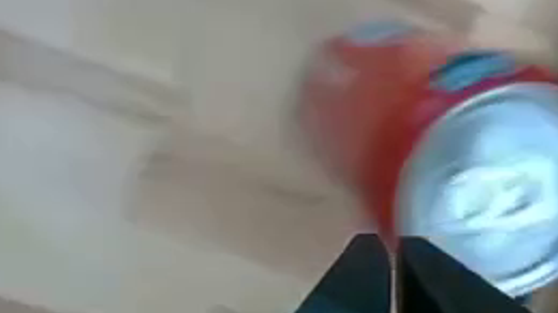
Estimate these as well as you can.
**Which has more distance from the camera: point (492, 219) or point (537, 13)?**
point (537, 13)

**Note to self: check how much farther point (241, 123) is from the camera than point (408, 243). Give it in inches. Just the number.**
7

**Relative to the camera, is point (428, 206) farther off than point (402, 7)? True or false?**
false

**I'd like the distance from the camera to point (237, 191). Give it in inches. Just the number.**
11

**What's the as-the-crow-flies distance from point (537, 13) to point (492, 219)? Give it in inches. Just the number.**
6

**In the actual world, point (402, 7) is how far from point (408, 243)? Give it in inches. Just the number.**
7

